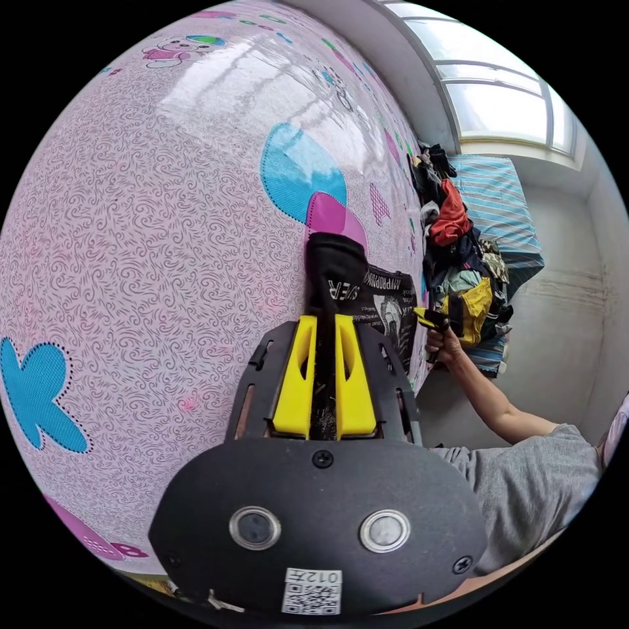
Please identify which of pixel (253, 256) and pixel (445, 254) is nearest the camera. Pixel (253, 256).
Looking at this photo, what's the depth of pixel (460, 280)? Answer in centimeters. About 83.2 cm.
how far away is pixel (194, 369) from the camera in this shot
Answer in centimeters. About 10.4 cm.
